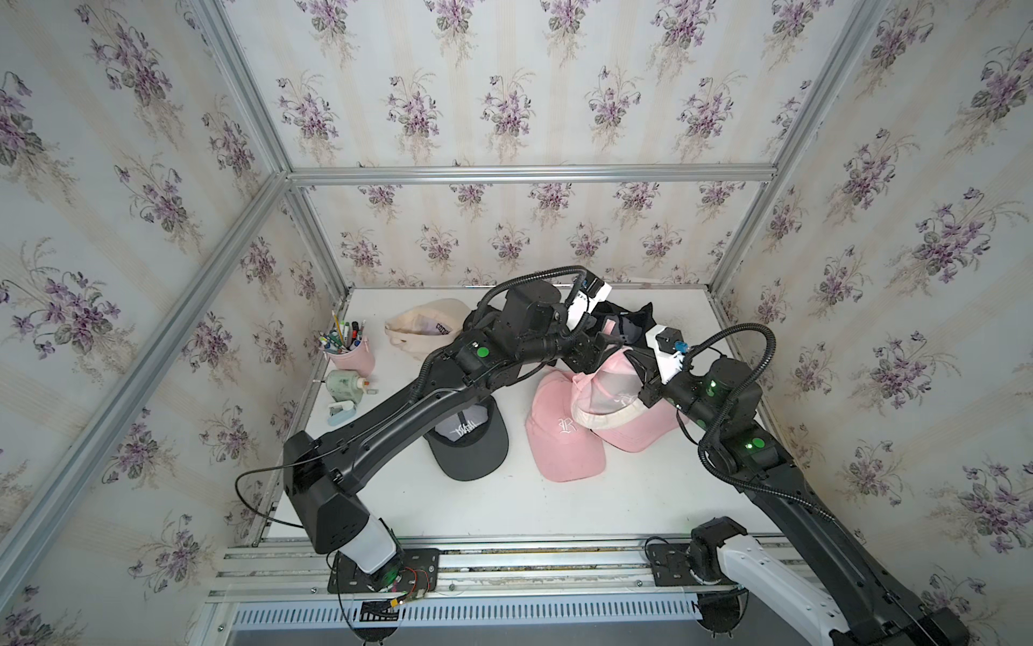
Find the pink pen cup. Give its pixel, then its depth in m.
(345, 344), 0.990 m
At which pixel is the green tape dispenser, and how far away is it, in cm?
(345, 386), 92.5 cm
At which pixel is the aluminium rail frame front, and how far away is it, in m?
(547, 583), 0.741 m
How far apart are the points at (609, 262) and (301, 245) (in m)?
0.898
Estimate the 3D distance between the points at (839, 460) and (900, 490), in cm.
12.4
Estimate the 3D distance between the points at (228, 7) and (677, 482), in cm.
129.0
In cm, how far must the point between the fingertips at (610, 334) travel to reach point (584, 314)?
5.6
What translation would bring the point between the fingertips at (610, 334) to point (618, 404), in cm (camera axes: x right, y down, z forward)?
4.8, 14.6, 13.6
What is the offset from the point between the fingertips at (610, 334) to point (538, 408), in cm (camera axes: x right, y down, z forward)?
-10.9, 17.7, 24.2
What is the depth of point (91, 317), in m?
0.540
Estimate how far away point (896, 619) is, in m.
0.395
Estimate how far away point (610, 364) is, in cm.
74.4
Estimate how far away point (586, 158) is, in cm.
97.7
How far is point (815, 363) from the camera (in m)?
0.895
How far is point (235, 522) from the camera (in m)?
0.795
